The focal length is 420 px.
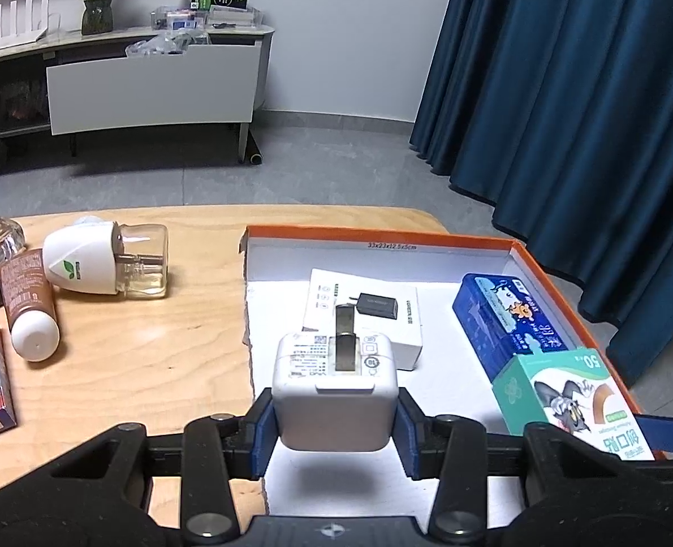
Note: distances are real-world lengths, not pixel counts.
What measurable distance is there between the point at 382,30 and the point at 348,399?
5.560 feet

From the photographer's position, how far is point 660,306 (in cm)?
75.0

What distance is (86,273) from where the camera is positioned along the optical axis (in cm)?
24.8

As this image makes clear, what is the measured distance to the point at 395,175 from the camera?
1.48 metres

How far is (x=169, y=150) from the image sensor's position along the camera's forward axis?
4.402 feet

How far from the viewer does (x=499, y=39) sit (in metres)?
1.17

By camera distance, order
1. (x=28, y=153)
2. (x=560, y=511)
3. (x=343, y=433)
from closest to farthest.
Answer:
(x=560, y=511), (x=343, y=433), (x=28, y=153)

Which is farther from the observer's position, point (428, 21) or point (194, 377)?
point (428, 21)

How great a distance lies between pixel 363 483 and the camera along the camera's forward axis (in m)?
0.20

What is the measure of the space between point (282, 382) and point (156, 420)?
0.13 metres

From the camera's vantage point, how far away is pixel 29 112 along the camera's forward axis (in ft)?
3.31

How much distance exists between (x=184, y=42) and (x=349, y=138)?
84.7 cm

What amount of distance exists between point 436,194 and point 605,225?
0.60 metres

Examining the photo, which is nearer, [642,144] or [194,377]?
[194,377]

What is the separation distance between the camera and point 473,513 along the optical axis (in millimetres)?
60

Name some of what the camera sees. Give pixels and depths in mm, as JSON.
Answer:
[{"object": "charger", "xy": [335, 397], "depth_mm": 122}, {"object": "tray", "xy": [441, 331], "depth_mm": 300}]

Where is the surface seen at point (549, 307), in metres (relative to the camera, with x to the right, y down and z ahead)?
(0.164, 0.024, 0.295)

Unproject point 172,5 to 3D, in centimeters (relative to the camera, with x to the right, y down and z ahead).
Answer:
(-58.1, -97.3, 121.0)
